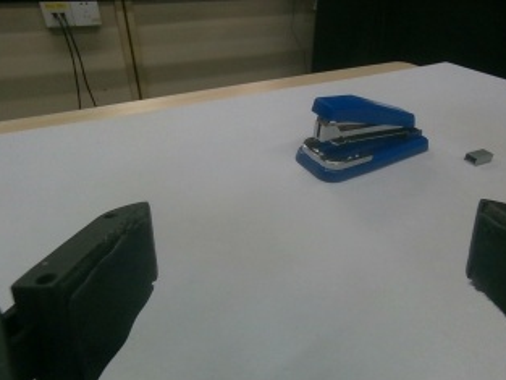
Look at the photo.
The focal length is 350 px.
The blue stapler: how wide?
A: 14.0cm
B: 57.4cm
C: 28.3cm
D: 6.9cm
D
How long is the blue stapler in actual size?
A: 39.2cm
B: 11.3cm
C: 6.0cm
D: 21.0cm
B
